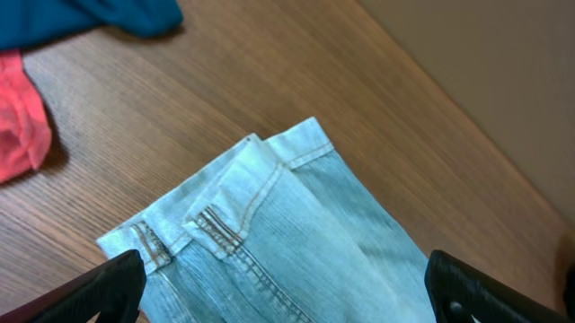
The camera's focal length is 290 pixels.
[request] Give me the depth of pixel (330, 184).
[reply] 0.254 m
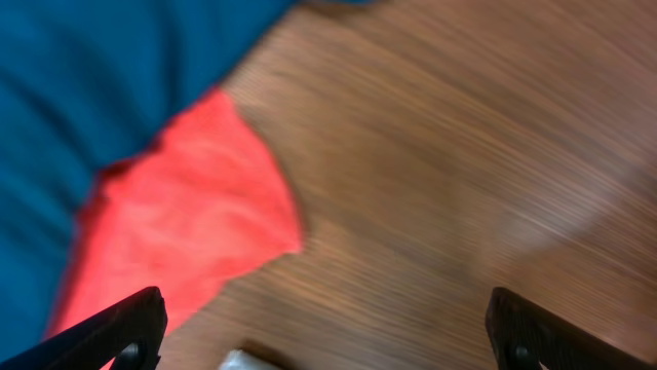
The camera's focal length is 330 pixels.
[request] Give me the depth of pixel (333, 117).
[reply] 0.169 m
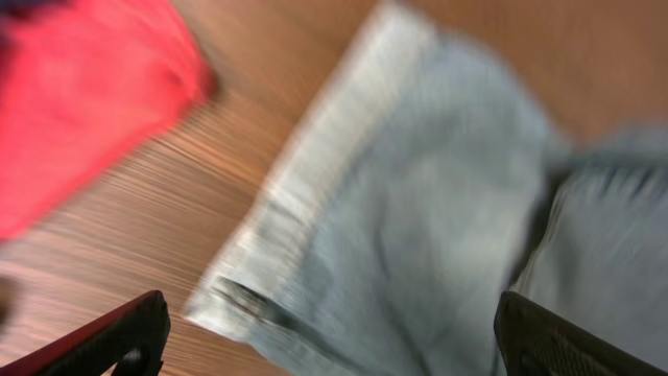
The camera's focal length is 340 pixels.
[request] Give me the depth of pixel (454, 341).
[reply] 0.262 m
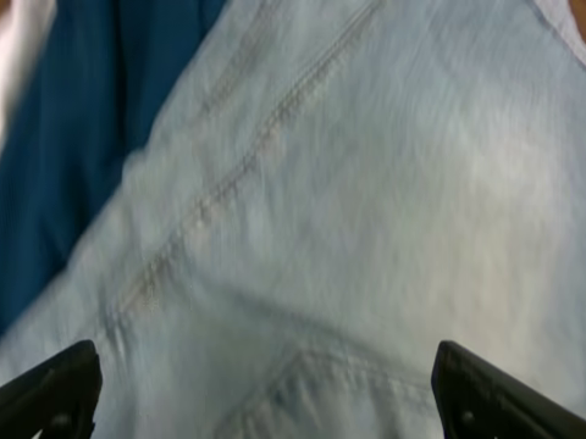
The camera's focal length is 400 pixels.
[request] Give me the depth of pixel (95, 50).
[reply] 0.161 m
